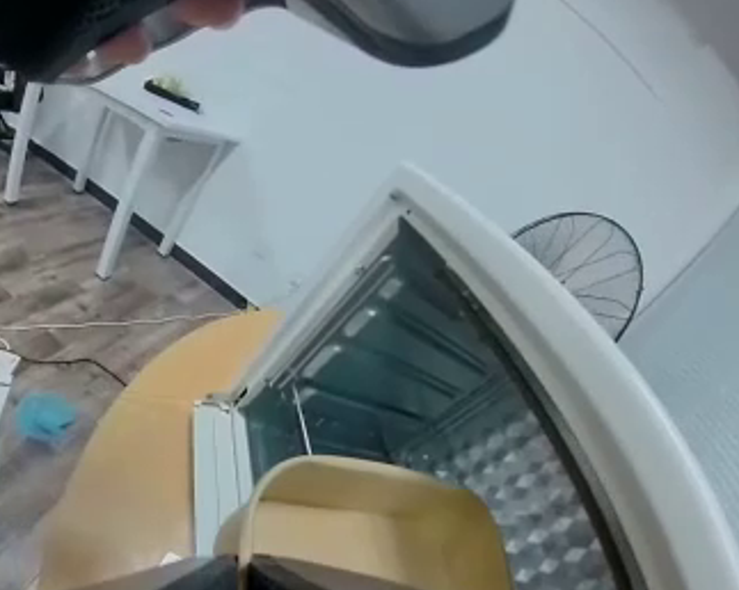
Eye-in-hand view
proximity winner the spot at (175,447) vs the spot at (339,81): the spot at (175,447)
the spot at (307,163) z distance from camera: 1.63 m
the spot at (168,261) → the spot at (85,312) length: 0.70 m
